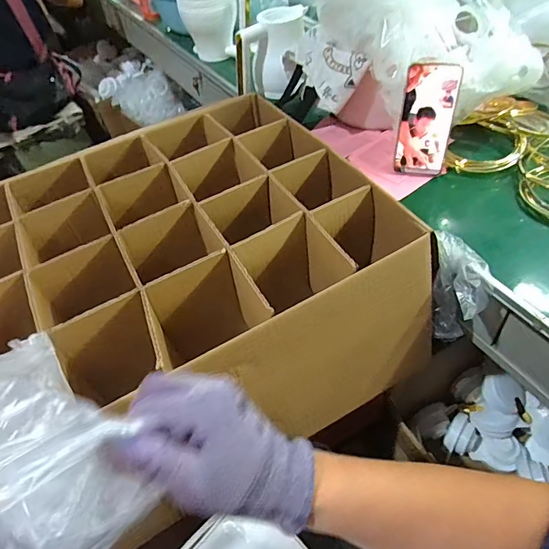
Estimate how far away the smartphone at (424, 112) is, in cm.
65.9
